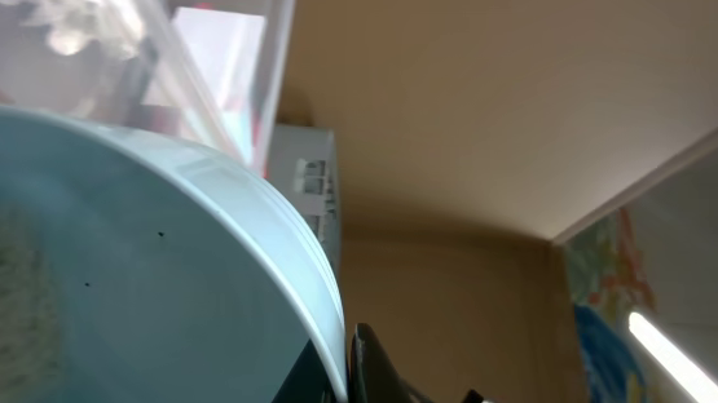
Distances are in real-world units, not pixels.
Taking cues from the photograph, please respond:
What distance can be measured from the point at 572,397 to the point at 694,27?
98.7 centimetres

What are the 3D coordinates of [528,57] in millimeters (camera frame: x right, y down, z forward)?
(239, -204, 593)

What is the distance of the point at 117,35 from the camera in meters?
0.215

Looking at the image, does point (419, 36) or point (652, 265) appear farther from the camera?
point (652, 265)

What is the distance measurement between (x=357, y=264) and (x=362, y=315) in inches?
6.05

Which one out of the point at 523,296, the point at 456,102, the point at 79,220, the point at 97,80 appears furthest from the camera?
the point at 523,296

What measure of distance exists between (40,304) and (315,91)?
0.602m

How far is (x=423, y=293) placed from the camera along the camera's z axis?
1.253 meters

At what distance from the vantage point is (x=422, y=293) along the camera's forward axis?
4.111 ft

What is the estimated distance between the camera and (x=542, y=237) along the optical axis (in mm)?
1227

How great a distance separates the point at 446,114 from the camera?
72.1 centimetres

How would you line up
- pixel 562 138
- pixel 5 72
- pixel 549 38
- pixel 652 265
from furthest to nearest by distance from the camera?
pixel 652 265 → pixel 562 138 → pixel 549 38 → pixel 5 72

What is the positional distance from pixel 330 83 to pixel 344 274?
28.84 inches

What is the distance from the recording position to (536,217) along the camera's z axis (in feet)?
3.614

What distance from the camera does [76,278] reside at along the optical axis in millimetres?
125

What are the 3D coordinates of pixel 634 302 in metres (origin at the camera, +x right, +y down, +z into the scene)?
(1.773, 0.653, 2.736)

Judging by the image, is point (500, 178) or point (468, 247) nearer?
point (500, 178)

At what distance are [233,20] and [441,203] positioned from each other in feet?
2.748

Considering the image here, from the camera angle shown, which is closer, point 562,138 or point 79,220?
point 79,220

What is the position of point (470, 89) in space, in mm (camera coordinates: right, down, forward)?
(175, -176, 662)

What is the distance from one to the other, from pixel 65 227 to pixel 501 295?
1.267 metres

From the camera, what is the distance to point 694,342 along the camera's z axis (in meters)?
2.405

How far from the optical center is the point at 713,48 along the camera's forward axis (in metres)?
0.561
